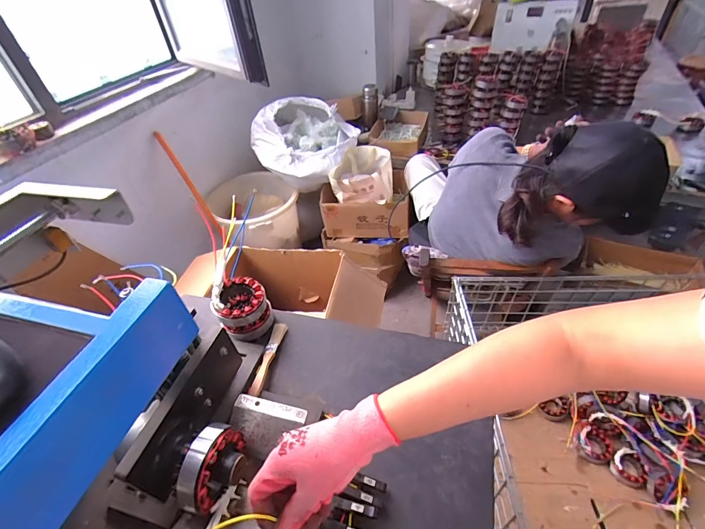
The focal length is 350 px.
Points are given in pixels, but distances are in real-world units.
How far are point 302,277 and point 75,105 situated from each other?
89.9cm

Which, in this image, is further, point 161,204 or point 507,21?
point 507,21

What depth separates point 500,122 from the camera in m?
1.44

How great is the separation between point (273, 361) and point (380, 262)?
0.99 metres

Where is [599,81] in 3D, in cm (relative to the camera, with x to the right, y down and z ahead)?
(112.6, -83.4, 161.4)

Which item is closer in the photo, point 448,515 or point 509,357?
point 509,357

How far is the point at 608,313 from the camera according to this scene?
0.997ft

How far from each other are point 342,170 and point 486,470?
120.2cm

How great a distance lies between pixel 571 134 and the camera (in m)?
0.67

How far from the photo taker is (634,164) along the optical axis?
0.62 m

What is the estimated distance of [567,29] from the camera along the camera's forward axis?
164.9 cm

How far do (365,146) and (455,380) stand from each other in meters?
1.26

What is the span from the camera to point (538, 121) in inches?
65.79

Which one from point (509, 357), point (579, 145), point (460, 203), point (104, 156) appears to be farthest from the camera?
point (104, 156)

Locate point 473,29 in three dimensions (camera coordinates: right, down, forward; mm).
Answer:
(734, -1421, 2142)

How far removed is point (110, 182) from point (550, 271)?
133.9 cm

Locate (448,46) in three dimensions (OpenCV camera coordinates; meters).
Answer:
(0.496, -1.132, 1.838)

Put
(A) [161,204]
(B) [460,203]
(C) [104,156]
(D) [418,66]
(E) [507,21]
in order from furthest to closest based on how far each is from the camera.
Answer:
(D) [418,66] > (E) [507,21] > (A) [161,204] > (C) [104,156] > (B) [460,203]

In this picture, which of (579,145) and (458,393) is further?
(579,145)

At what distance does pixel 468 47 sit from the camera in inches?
74.44

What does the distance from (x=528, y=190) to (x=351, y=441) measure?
25.67 inches

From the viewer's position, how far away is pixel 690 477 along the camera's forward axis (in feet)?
2.93

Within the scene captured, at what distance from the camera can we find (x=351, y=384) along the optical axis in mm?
545
